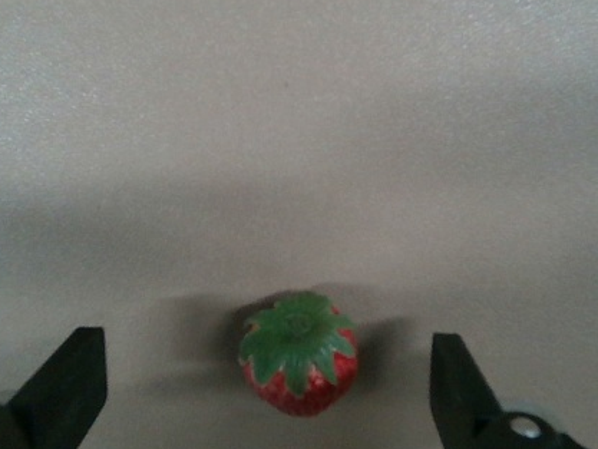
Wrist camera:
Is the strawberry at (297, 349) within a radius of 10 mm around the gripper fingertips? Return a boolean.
False
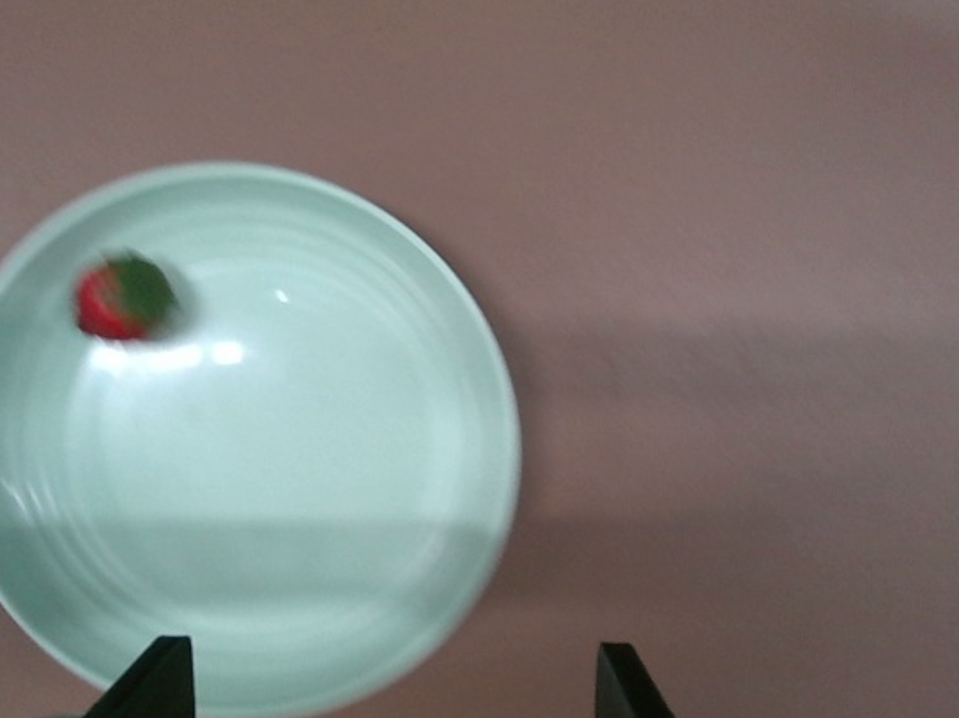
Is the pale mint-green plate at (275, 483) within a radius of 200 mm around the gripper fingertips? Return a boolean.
True
